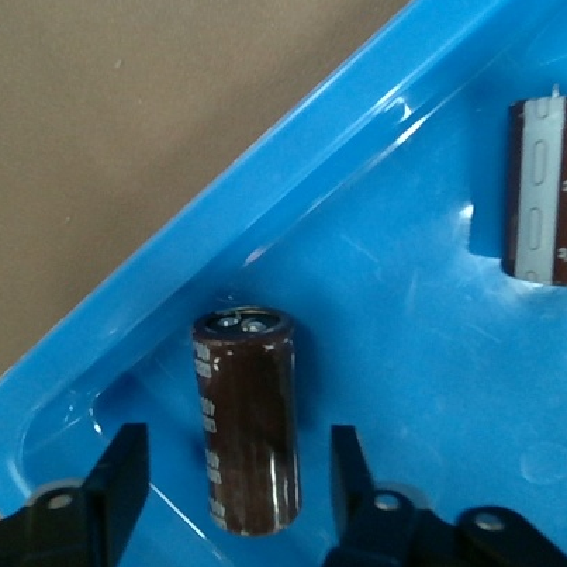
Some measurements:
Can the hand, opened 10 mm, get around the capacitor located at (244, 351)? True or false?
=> False
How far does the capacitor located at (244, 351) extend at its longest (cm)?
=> 6.6
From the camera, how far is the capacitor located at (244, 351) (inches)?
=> 5.7
